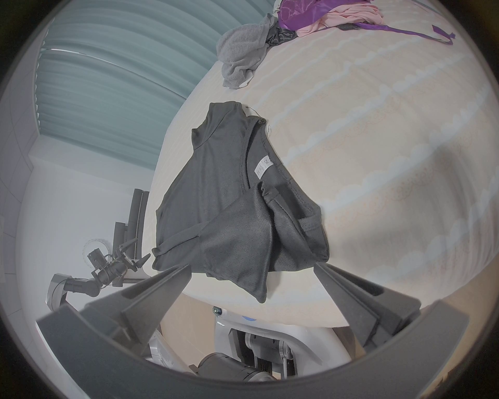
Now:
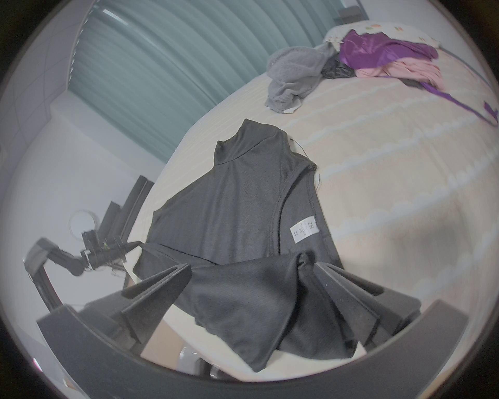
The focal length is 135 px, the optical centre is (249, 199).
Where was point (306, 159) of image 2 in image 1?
[257, 117]
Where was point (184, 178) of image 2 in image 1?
[174, 172]
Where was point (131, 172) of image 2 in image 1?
[126, 189]
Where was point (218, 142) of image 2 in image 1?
[192, 130]
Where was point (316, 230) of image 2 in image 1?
[271, 163]
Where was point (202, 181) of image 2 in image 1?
[188, 166]
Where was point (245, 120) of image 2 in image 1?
[211, 104]
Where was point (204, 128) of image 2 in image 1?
[180, 124]
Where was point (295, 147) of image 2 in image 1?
[250, 112]
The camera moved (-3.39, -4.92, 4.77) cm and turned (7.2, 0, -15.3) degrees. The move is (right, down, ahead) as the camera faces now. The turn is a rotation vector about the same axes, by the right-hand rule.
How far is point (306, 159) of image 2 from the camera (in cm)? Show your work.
Match in image 1: (257, 117)
Lens distortion: too large to triangulate
Estimated depth ≈ 17.5 cm
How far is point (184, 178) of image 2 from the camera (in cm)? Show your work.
Match in image 1: (174, 172)
Lens distortion: too large to triangulate
Estimated depth ≈ 48.8 cm
